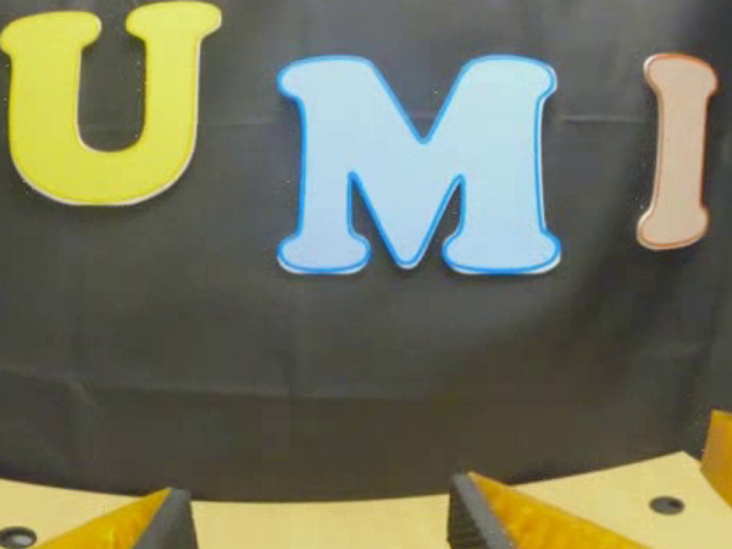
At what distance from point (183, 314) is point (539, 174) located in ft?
1.540

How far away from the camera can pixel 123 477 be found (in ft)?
2.194

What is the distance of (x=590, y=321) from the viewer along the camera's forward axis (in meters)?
0.714

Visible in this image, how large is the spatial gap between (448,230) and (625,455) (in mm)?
495

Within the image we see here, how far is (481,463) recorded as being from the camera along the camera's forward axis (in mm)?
732

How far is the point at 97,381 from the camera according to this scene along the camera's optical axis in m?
0.643

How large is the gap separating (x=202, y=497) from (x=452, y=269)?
0.474 m

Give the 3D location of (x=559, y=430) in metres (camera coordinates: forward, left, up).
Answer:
(0.739, -0.278, -0.252)

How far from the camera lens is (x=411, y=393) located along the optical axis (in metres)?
0.698

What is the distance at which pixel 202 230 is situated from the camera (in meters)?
0.631

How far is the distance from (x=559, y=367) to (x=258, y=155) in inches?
19.62

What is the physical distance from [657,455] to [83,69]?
102.4cm

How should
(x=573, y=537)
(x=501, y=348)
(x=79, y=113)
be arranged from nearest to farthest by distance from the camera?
1. (x=573, y=537)
2. (x=79, y=113)
3. (x=501, y=348)

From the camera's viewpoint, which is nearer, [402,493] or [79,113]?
[79,113]

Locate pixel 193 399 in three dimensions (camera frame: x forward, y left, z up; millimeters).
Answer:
(662, 210, -180)

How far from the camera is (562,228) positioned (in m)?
0.669

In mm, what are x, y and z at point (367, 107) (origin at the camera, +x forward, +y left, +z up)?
(607, -5, 212)

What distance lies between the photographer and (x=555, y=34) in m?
0.614

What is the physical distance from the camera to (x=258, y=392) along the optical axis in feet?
2.201

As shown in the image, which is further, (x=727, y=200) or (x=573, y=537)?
(x=727, y=200)

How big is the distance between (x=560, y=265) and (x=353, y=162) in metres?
0.300

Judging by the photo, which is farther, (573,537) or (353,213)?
(353,213)

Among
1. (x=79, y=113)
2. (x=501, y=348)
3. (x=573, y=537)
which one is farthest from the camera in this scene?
(x=501, y=348)
